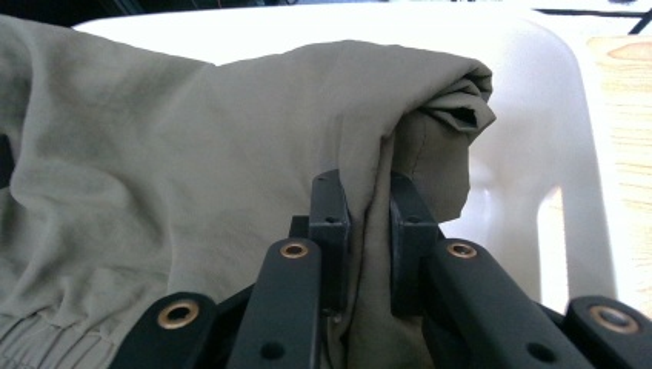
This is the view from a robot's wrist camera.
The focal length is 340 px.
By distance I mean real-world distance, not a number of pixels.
<question>How far off is the spot at pixel x=643, y=172 from the spot at pixel x=431, y=268?</question>
<answer>~185 millimetres</answer>
<question>How far off is the spot at pixel x=511, y=165 from the spot at pixel x=314, y=265?</question>
<answer>~141 millimetres</answer>
<question>How far off is the spot at pixel x=598, y=60 from the spot at pixel x=628, y=65?</question>
<answer>~16 millimetres</answer>
<question>How far is the spot at pixel x=628, y=65 from where the picture was taken?</question>
<answer>~215 millimetres</answer>
<question>Please report the distance between the lens and the spot at pixel x=643, y=172.</question>
<answer>~176 millimetres</answer>
<question>What distance separates the spot at pixel x=577, y=194 from the camera?</question>
<answer>~94 millimetres</answer>
<question>Which is at less depth: the spot at pixel x=598, y=60 or the spot at pixel x=511, y=165?</question>
<answer>the spot at pixel x=511, y=165</answer>
<question>what is distance of the spot at pixel x=314, y=265 to the camera</question>
<answer>~64 millimetres</answer>
